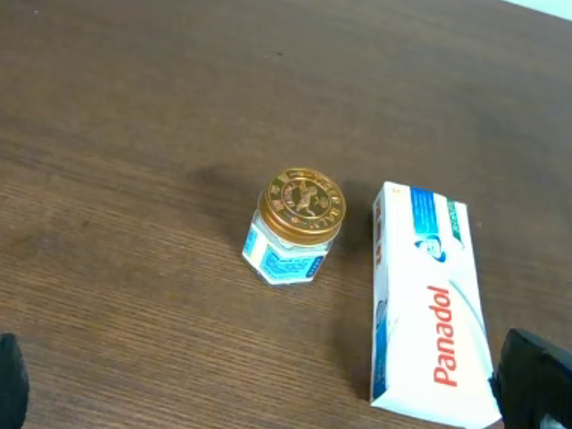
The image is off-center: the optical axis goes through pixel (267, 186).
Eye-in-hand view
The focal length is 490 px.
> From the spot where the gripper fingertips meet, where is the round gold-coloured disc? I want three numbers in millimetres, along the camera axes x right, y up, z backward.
17, 27, -129
